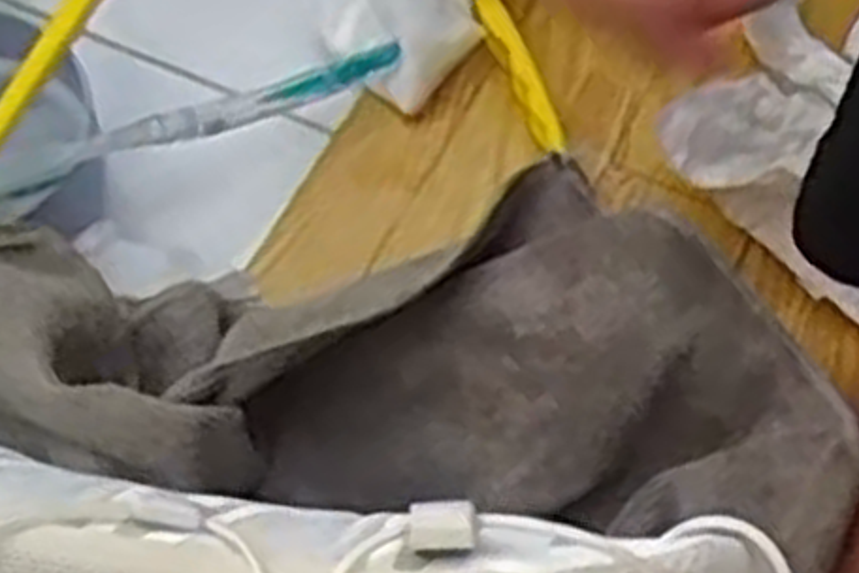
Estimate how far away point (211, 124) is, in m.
0.547
